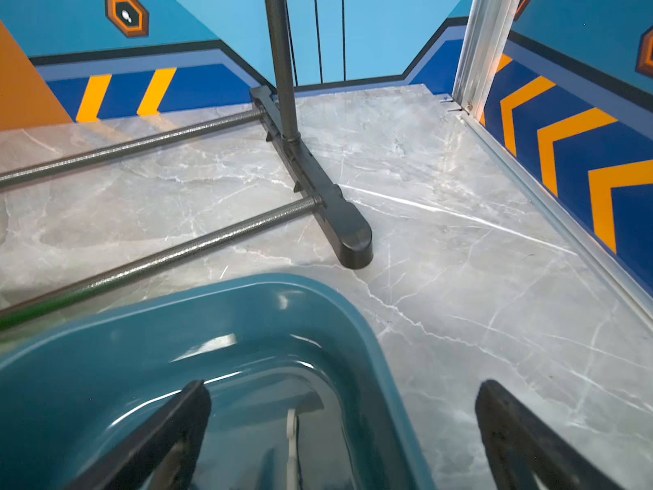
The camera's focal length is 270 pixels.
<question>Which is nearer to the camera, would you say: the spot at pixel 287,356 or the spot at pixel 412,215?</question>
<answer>The spot at pixel 287,356</answer>
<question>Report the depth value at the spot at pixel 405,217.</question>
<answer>24.7 cm</answer>
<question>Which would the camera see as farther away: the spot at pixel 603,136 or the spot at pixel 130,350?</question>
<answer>The spot at pixel 603,136</answer>
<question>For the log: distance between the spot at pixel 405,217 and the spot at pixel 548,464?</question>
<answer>20.1 cm</answer>
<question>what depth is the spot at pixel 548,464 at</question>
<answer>6.0 cm</answer>
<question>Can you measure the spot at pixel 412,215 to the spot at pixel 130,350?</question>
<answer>21.8 cm</answer>
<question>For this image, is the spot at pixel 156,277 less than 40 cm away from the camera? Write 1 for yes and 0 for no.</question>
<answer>1</answer>
